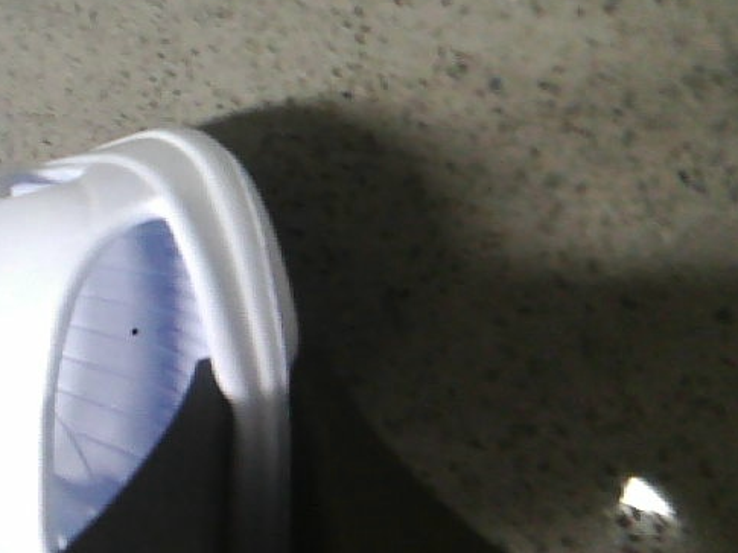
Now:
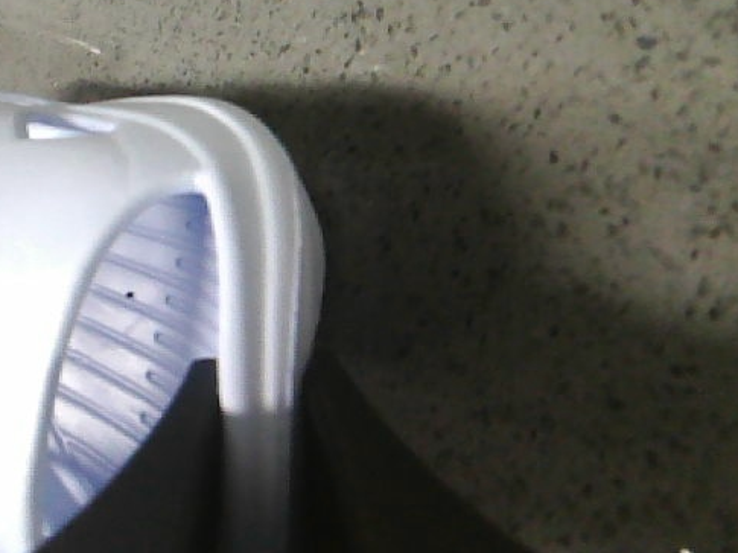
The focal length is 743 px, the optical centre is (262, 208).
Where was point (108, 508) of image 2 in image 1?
on the gripper
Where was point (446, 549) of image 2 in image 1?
on the gripper
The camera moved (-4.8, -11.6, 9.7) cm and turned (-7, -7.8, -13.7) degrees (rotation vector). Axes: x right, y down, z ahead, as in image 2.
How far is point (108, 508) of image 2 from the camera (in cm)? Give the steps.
In image 1: it moves with the camera, so can't triangulate
Depth ≈ 7.5 cm
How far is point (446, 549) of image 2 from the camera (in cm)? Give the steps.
In image 1: it moves with the camera, so can't triangulate
Depth ≈ 6.5 cm
